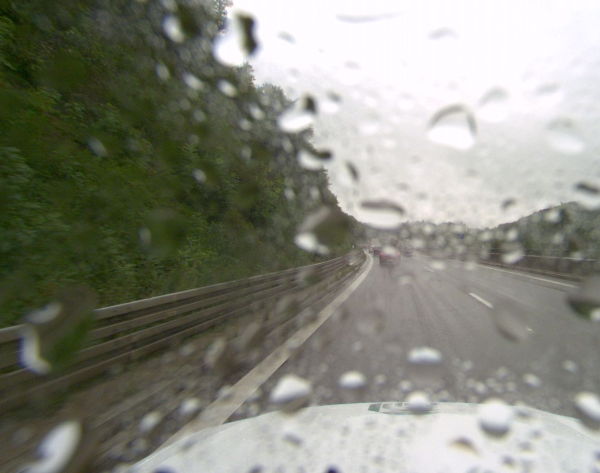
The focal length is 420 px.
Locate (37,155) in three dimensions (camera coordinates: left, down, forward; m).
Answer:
(4.94, -1.56, 9.74)

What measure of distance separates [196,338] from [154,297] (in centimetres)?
84

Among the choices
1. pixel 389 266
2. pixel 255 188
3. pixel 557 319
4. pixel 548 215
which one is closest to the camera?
pixel 557 319

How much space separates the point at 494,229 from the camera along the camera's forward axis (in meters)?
61.1

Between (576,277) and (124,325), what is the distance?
1624 centimetres

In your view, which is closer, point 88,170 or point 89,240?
point 89,240

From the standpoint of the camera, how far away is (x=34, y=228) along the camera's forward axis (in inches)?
301

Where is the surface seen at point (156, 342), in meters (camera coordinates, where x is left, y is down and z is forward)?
(1.72, 1.33, 5.89)

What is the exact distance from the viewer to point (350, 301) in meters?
11.7

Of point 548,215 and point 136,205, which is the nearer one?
point 136,205

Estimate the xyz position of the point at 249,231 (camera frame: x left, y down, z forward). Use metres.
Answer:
(1.71, -0.18, 16.70)

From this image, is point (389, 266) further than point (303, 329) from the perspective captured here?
Yes

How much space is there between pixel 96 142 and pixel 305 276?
7.17m

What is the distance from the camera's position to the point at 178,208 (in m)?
12.8

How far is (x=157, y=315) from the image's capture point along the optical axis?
5945 mm

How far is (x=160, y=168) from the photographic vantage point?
15.8 metres

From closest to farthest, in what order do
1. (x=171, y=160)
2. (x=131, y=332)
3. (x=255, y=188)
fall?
(x=131, y=332) < (x=171, y=160) < (x=255, y=188)

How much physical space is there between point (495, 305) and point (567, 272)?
34.9 ft

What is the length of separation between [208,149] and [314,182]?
175 ft

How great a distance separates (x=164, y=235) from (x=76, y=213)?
251 cm

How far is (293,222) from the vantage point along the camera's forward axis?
865 inches

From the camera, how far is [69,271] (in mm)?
7165

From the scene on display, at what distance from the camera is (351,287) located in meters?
15.6
